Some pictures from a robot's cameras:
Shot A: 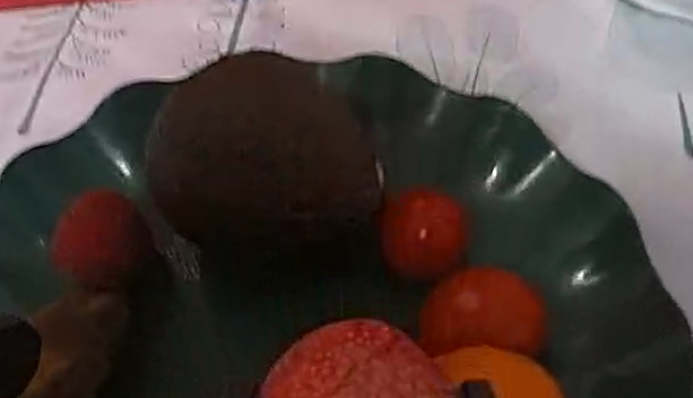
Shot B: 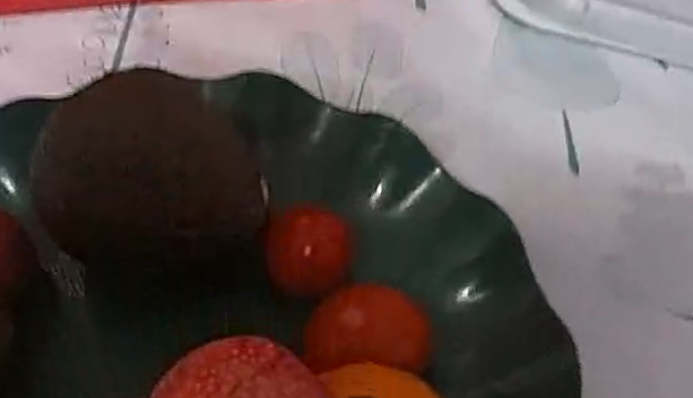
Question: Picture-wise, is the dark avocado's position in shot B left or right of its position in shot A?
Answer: left

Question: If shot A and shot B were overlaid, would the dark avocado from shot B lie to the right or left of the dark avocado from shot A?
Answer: left

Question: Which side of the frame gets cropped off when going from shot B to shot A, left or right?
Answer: right

